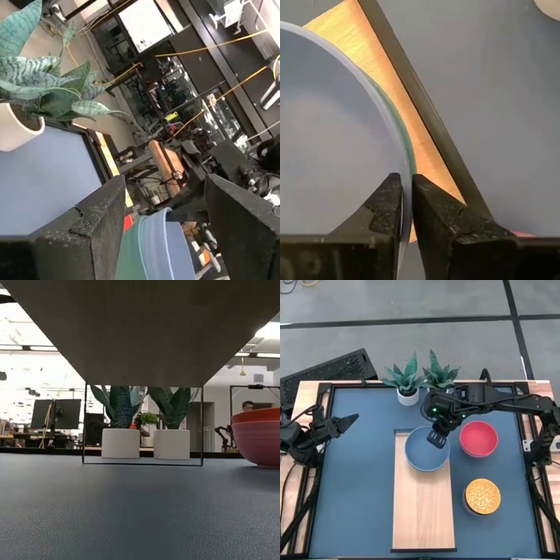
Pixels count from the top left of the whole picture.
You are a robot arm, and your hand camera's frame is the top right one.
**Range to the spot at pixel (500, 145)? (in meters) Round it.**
about 0.36 m

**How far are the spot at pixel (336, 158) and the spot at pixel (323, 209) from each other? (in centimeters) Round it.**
about 3 cm

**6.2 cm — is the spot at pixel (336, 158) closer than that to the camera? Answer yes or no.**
no

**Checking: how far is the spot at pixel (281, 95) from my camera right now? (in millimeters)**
about 125 mm

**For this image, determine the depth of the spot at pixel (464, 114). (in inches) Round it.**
about 15 in

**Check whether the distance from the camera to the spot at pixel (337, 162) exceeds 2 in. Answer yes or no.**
yes

